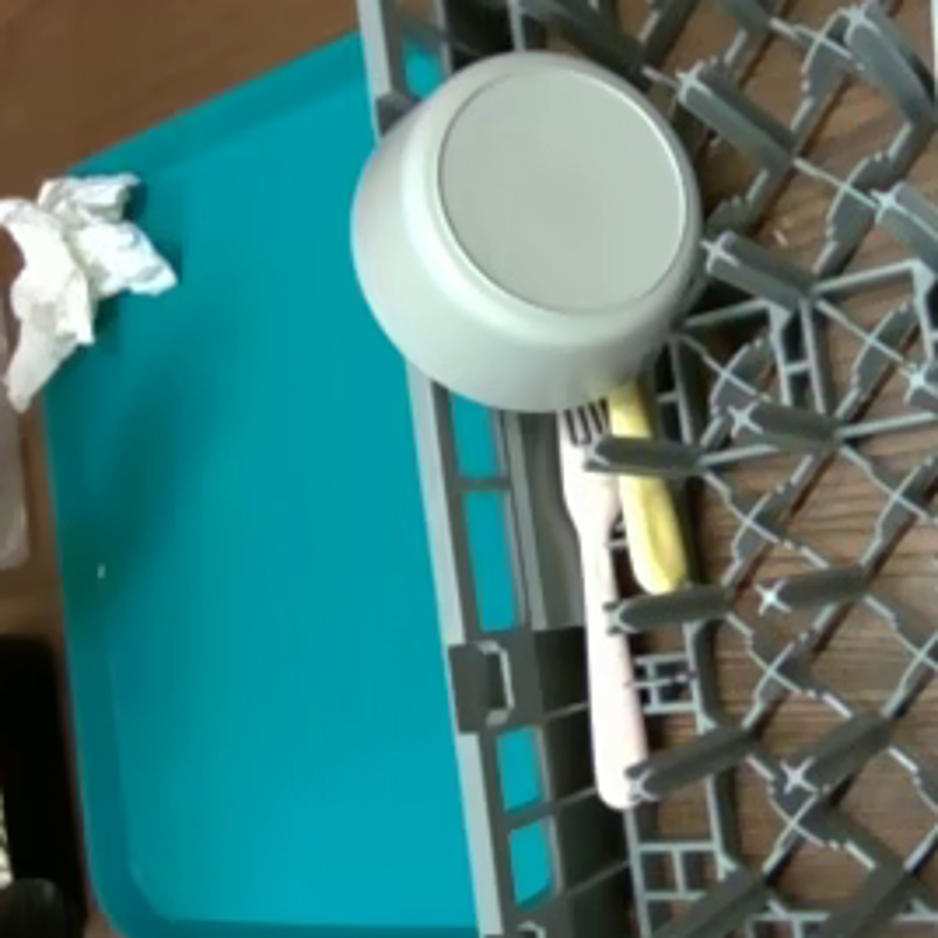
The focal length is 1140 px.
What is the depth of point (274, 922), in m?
0.548
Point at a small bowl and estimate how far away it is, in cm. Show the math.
Position in the image: (526, 208)
Edge pixels: (407, 358), (657, 108)
Size in pixels = √((657 − 407)² + (358 − 108)²) = 354 px
Real size ≈ 11.4 cm
Depth = focal length × real size ÷ size in pixels = 1140 × 11.4 ÷ 354 = 36.7 cm
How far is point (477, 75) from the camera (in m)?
0.350
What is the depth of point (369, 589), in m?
0.519
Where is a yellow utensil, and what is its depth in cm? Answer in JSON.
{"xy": [649, 505], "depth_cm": 40.9}
